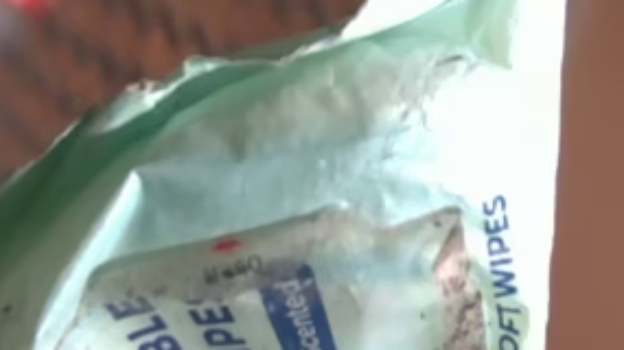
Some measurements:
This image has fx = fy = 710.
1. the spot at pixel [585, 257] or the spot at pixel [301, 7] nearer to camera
The spot at pixel [301, 7], it seems.
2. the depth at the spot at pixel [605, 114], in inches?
The camera is 20.9 inches from the spot at pixel [605, 114].
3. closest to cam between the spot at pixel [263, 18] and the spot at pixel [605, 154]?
The spot at pixel [263, 18] is closest.
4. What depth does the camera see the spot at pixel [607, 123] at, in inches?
Roughly 20.8 inches from the viewpoint.
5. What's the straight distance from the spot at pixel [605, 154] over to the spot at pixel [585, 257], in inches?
Around 3.1 inches.
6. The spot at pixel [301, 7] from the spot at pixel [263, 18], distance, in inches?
Close to 0.7 inches.
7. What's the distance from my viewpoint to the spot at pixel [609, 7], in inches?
I'd estimate 21.1 inches.
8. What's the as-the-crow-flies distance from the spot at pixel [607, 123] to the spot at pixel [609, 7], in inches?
My estimate is 3.5 inches.
